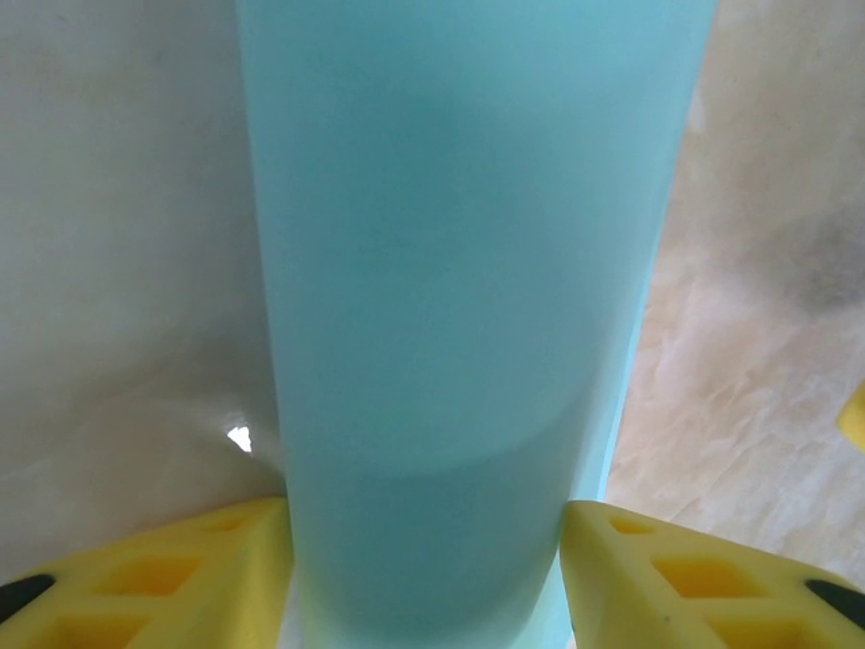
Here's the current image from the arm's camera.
jaw tip to the paper seen at column 446, row 271 distance - 5.2cm
